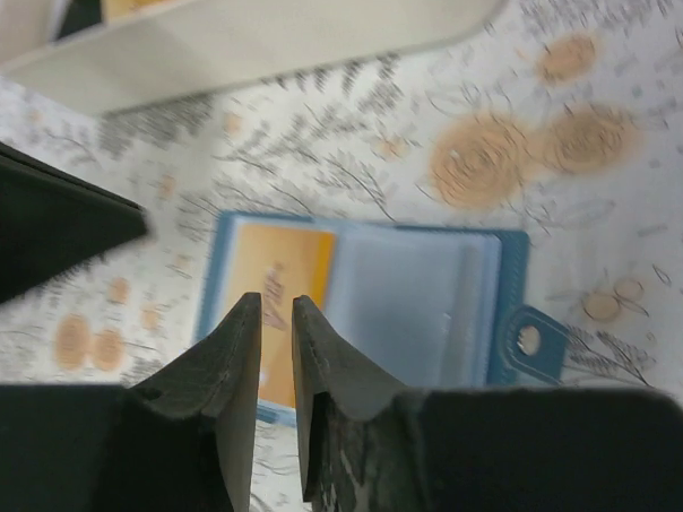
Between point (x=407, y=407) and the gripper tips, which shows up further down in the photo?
point (x=407, y=407)
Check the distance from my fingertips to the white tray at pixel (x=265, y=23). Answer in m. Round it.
~0.16m
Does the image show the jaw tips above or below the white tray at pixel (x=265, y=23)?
below
